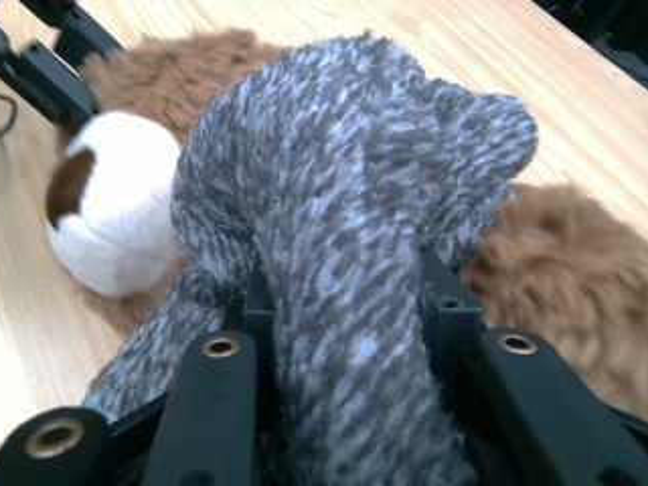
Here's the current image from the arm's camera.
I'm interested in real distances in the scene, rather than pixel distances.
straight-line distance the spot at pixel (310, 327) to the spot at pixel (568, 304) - 0.06 m
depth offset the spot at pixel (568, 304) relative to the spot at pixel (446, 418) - 0.03 m
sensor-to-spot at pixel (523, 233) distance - 0.11 m
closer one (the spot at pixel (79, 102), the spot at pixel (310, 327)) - the spot at pixel (310, 327)
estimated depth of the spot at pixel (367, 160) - 0.08 m
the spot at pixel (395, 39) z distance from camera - 0.39 m
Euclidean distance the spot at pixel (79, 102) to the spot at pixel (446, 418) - 0.16 m
